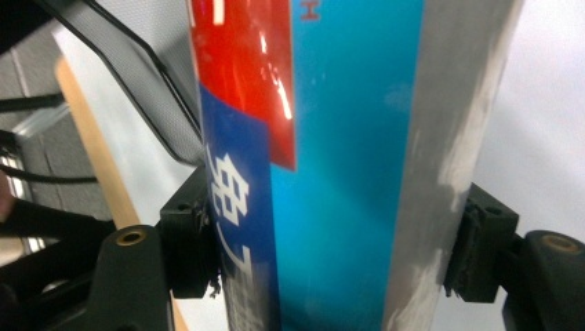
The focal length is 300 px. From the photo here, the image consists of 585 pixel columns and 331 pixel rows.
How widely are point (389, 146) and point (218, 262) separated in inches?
2.12

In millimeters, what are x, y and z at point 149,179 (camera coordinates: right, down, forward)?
(-141, 15, 296)

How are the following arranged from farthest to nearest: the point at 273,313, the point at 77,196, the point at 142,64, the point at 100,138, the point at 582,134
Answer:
the point at 77,196 > the point at 100,138 > the point at 142,64 > the point at 582,134 > the point at 273,313

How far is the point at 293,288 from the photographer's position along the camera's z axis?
0.061 meters

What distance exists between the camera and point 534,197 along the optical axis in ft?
0.696

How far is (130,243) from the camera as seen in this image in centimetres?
6.4

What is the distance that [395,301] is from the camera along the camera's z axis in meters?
0.064

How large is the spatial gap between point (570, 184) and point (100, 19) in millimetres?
368

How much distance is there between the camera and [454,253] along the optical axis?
0.256 feet

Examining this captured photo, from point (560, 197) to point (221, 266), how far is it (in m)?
0.245

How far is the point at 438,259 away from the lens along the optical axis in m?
0.067

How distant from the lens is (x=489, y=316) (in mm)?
206

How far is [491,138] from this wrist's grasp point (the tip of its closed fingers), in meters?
0.185

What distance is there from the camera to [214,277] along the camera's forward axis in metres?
0.081

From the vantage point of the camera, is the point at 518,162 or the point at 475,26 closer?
the point at 475,26

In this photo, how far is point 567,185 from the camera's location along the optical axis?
0.685 ft

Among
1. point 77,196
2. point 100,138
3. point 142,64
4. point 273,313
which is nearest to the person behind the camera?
point 273,313

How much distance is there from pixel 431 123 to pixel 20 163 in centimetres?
156.3

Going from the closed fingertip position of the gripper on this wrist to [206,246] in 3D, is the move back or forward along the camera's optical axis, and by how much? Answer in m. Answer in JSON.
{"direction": "back", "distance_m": 0.037}

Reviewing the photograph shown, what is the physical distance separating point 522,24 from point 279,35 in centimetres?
28.2

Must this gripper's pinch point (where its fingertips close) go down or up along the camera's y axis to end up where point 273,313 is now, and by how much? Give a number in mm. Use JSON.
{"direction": "down", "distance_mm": 26}

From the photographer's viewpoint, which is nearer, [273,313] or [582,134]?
[273,313]

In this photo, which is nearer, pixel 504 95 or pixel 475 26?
pixel 475 26

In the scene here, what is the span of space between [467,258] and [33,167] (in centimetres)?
150.0

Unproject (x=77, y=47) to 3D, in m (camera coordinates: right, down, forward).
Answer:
(-0.255, -0.140, 0.355)

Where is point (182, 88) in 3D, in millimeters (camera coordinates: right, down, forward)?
(-107, -75, 293)

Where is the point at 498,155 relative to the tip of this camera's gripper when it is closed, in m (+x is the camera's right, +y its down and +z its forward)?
(0.146, -0.014, 0.111)
